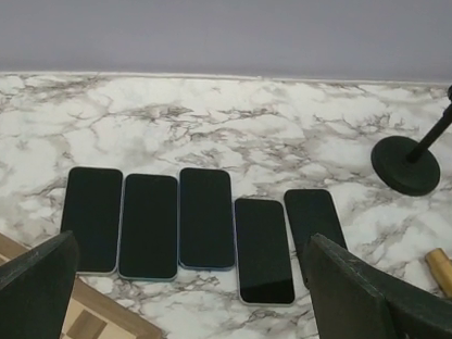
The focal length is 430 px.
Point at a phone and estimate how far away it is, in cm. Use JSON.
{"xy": [264, 268], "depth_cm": 53.0}
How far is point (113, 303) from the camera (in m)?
0.454
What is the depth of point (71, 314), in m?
0.439
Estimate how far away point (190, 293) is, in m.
0.502
